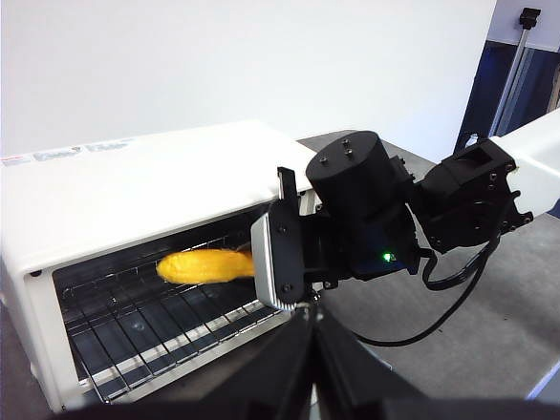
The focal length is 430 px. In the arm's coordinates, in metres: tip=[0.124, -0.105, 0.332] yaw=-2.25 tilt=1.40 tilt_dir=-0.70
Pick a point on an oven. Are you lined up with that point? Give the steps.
Oven: pixel (124, 182)
Going straight down, the gripper lands: below the image
Error right in the image ≈ -0.171 m
Error up in the image ≈ 0.295 m
Image right, in the arm's axes = (cos(yaw), sin(yaw)) = (cos(-2.25), sin(-2.25)) = (-0.628, -0.778)
Image up, in the arm's axes = (-sin(yaw), cos(yaw)) = (0.778, -0.628)
Move = error right × image right + error up × image up = -0.171 × (-0.628, -0.778) + 0.295 × (0.778, -0.628) = (0.337, -0.052) m
Target = tip + move = (0.124, -0.105) + (0.337, -0.052) = (0.461, -0.157) m
Distance to move = √(0.337² + (-0.052)²) = 0.341 m
Lined up (within 0.02 m)? 0.341 ≥ 0.02, so no
